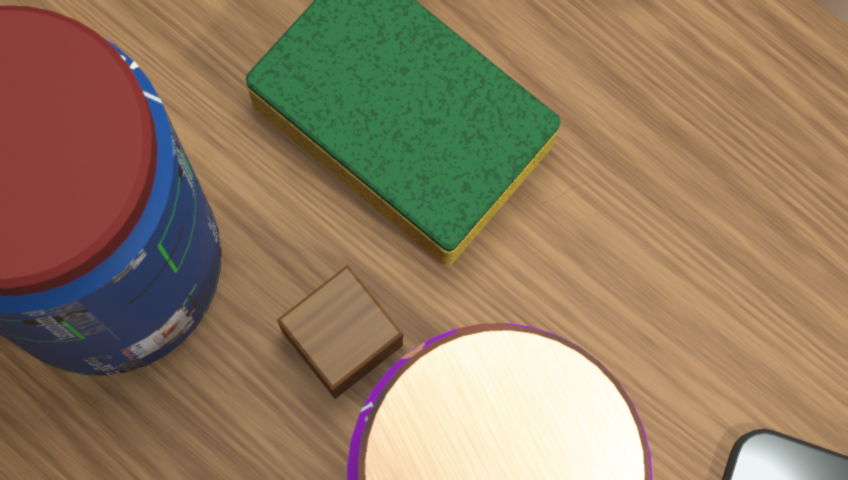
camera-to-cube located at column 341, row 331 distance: 21.0 inches
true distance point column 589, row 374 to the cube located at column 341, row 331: 4.4 inches
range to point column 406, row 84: 21.6 inches
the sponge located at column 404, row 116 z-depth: 21.5 inches
